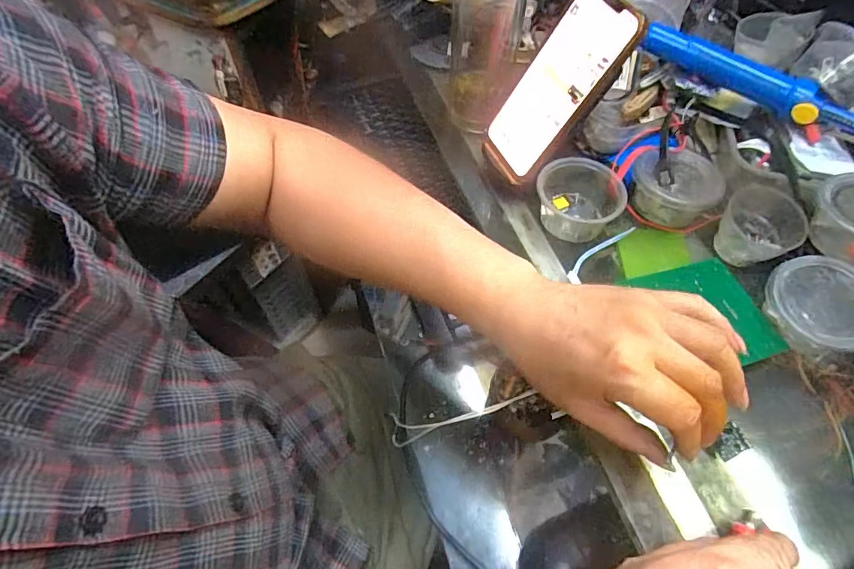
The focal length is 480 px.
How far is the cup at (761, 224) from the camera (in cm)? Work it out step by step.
Opposite edges: (714, 234), (808, 234)
Physical size ~ 8.2 cm
Apparent size = 808 - 714 = 94 px
Depth = focal length * physical size / apparent size = 480 * 8.2 / 94 = 41.9 cm
